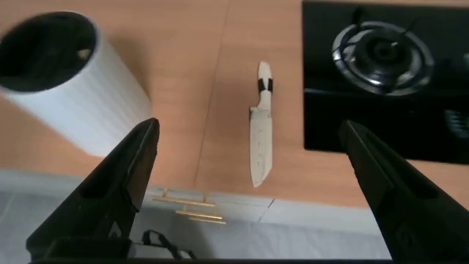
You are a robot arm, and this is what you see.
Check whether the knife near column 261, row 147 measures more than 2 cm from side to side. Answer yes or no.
Yes
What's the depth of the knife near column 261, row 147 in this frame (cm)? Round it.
Roughly 44 cm
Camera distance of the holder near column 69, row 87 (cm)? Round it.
Roughly 29 cm
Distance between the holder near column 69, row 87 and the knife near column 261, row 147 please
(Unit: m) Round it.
Roughly 0.30 m
